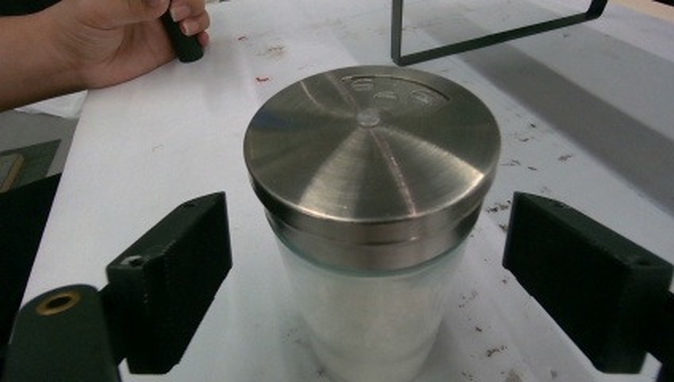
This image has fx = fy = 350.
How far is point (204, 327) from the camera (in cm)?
14.6
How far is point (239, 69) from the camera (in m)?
0.308
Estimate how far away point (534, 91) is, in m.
0.247
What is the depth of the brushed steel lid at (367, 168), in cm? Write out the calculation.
Physical size: about 4.2 cm
Edge pixels: (248, 168), (495, 168)
Apparent size = 495 - 248 = 247 px
Distance = focal length * physical size / apparent size = 350 * 4.2 / 247 = 6.0 cm
